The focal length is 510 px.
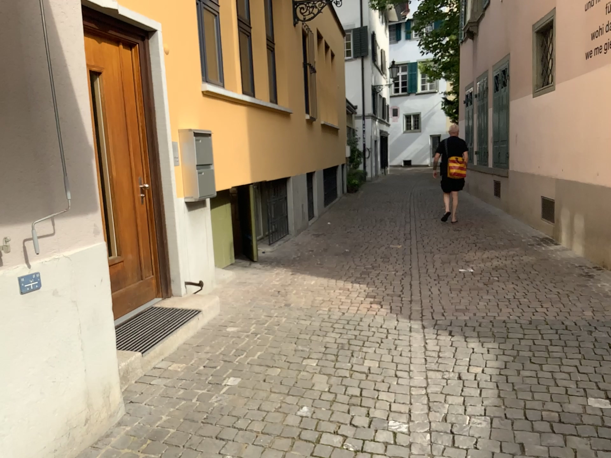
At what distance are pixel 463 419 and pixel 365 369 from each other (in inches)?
32.3

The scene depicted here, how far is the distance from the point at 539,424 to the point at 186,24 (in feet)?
14.4

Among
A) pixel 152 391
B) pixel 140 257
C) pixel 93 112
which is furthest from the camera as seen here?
pixel 140 257

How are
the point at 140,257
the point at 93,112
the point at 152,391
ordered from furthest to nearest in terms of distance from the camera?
the point at 140,257
the point at 93,112
the point at 152,391

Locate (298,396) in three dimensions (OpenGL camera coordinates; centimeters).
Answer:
(-1, -101, -310)

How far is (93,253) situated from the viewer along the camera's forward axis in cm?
257

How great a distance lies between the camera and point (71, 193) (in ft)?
8.15

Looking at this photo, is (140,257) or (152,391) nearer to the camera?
(152,391)

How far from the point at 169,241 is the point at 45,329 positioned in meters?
2.30

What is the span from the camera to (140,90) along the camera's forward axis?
169 inches

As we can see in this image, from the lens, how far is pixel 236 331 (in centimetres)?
412

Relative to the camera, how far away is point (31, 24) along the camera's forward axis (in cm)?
224

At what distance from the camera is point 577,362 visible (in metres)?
3.39

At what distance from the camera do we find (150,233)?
14.5 feet

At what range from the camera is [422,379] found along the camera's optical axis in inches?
130

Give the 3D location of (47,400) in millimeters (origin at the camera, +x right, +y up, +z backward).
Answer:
(-1146, -779, -2316)

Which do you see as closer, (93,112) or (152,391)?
(152,391)

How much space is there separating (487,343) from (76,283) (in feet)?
9.46

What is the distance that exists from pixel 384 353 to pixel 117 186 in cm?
242

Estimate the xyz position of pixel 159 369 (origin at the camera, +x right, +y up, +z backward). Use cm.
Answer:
(-93, -93, -339)

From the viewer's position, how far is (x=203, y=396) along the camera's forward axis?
3.07 meters

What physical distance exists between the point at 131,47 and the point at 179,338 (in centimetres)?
236

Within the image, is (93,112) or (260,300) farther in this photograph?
(260,300)
